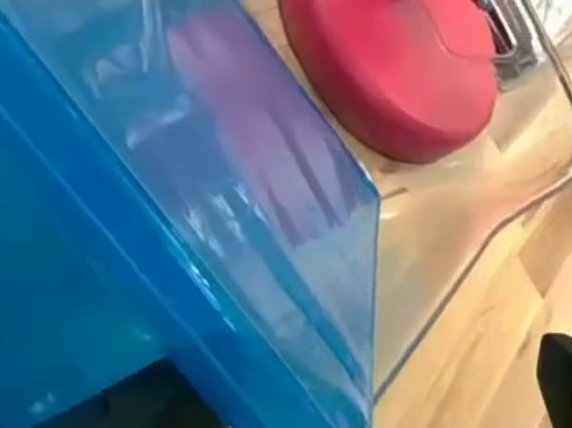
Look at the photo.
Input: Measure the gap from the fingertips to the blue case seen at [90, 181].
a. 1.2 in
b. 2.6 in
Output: b. 2.6 in
